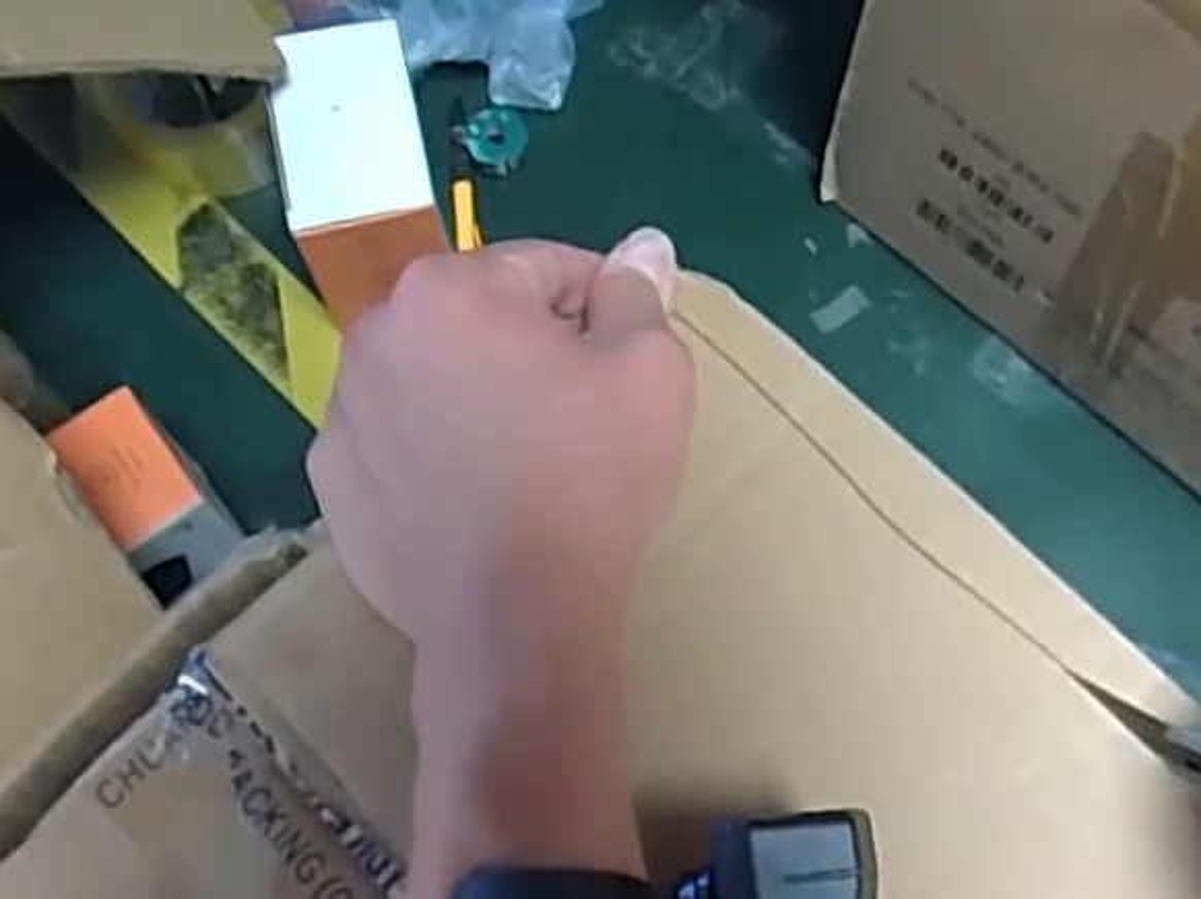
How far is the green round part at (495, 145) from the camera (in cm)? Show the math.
Edges: (474, 113), (516, 167)
True size ≈ 3.6 cm
Size in the image = √((516 − 474)² + (167 − 113)²) = 68 px
Focal length ≈ 1270 px
Depth = focal length × true size / size in the image = 1270 × 3.6 / 68 = 67.2 cm
